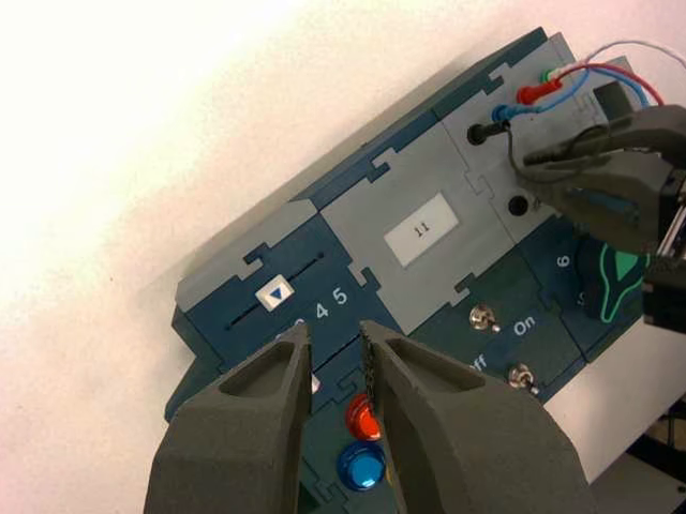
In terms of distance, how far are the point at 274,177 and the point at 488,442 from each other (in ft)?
1.029

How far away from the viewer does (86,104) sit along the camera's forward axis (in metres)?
0.317

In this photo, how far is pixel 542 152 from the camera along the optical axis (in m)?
0.291

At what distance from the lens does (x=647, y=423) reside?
49.6cm

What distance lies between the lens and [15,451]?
0.317 m

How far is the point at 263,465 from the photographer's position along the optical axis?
6.9 centimetres

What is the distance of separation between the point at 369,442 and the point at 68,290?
238mm

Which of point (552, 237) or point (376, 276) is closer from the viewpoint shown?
point (376, 276)

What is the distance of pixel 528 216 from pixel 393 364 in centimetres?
26.2

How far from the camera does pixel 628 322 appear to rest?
1.194 ft

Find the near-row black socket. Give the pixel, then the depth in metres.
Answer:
[517, 207], 0.327 metres

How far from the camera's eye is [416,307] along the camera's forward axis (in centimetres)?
31.1

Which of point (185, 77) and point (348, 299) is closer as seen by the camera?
point (348, 299)

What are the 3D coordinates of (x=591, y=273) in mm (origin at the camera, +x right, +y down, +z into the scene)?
(171, 12, 336)

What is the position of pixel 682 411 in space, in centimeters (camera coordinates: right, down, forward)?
(107.1, 49.2, 155.0)

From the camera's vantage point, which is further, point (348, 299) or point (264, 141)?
point (264, 141)

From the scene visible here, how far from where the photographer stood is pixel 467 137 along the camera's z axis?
313mm

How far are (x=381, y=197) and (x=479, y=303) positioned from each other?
101mm
